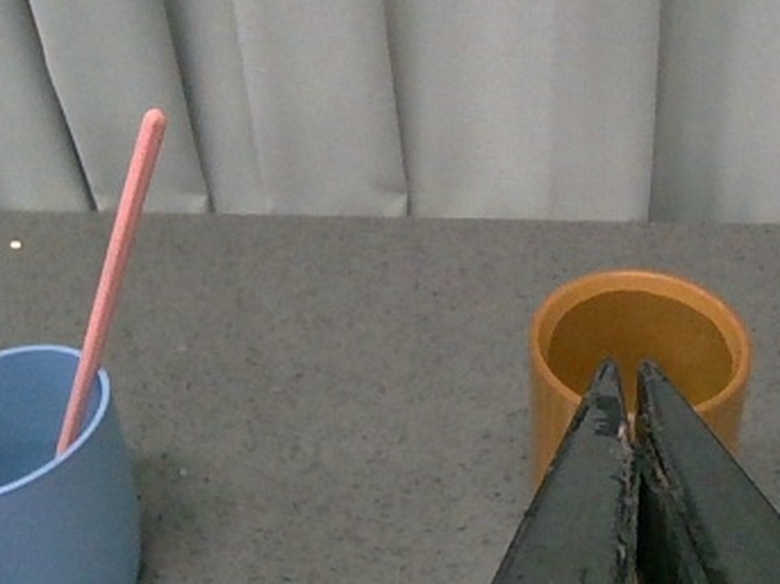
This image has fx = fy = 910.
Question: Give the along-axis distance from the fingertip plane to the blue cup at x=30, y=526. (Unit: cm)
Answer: 13.8 cm

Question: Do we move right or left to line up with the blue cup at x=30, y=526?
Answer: left

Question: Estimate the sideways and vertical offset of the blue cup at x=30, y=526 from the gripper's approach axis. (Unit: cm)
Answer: 18.5 cm to the left, then 19.7 cm down

